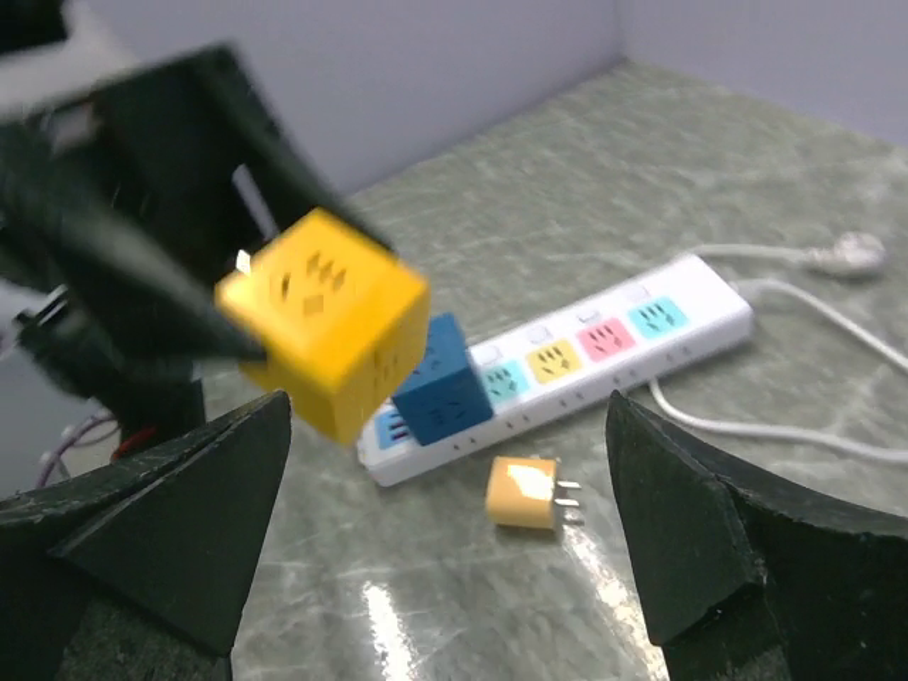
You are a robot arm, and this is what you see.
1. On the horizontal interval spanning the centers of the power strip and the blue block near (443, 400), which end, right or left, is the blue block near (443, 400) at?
Left.
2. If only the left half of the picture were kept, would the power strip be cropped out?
Yes.
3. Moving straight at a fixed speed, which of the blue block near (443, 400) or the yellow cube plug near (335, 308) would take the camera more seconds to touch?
The blue block.
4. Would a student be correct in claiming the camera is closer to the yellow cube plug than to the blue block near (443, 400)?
Yes.
